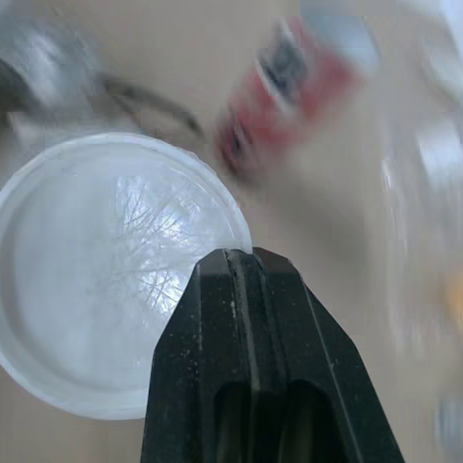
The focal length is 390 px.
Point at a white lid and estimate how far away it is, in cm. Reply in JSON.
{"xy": [92, 238], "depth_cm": 11.3}
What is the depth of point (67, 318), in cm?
10.9
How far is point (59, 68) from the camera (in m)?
0.25
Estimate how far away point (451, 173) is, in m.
0.46
